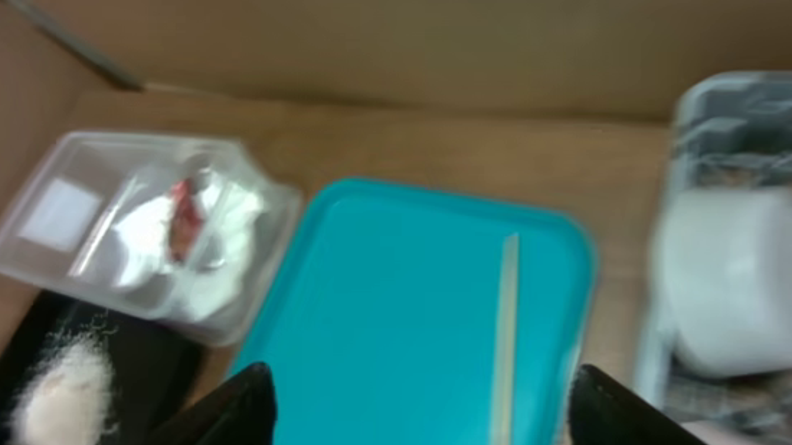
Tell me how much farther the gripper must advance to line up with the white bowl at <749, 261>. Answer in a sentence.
The axial distance from the jaws to the white bowl at <749, 261> is 5.3 inches.
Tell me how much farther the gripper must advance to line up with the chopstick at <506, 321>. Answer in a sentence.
The axial distance from the jaws to the chopstick at <506, 321> is 10.1 inches.
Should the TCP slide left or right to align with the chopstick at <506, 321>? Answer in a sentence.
Relative to the gripper, the chopstick at <506, 321> is on the right.
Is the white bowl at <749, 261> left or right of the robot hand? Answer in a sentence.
From the hand's current position, the white bowl at <749, 261> is to the right.
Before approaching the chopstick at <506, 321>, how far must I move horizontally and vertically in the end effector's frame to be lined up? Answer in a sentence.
The in-plane displacement from the gripper axis to the chopstick at <506, 321> amounts to 2.8 inches to the right and 7.0 inches down.
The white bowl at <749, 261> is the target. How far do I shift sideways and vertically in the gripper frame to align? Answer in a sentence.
Aligning the claw with the white bowl at <749, 261> in the end effector's frame takes 6.6 inches to the right and 1.9 inches down.
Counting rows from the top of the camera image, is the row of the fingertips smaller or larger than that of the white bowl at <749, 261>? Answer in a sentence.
The row number is larger for the fingertips.
